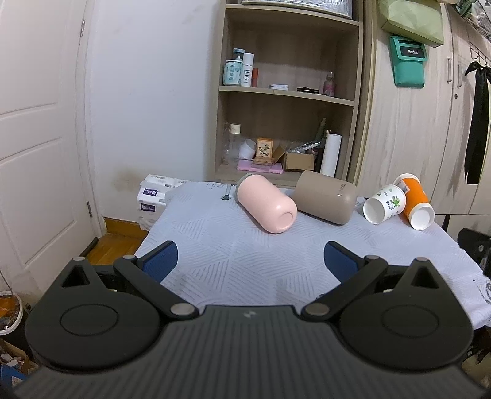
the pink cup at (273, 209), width 5.8 cm
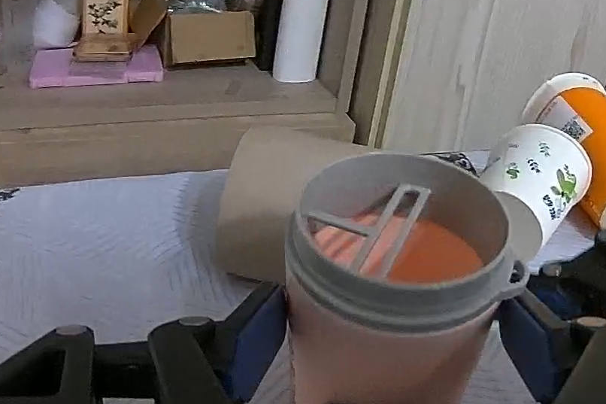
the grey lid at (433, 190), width 5.4 cm
